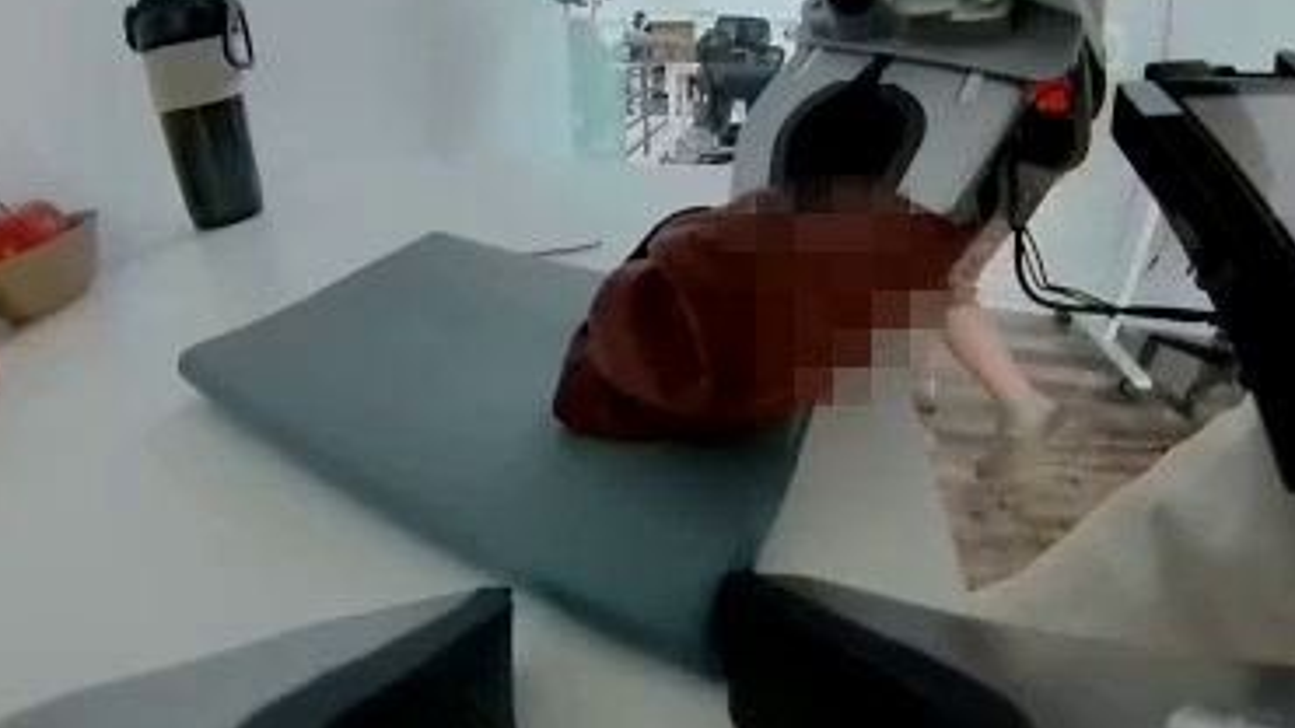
How wide do my fingers need to spread to hold the red-brown cloth?
A) 13 mm B) 7 mm C) 55 mm D) 27 mm
C

I'd like the real length of the red-brown cloth, please.
A) 77 mm B) 116 mm
B

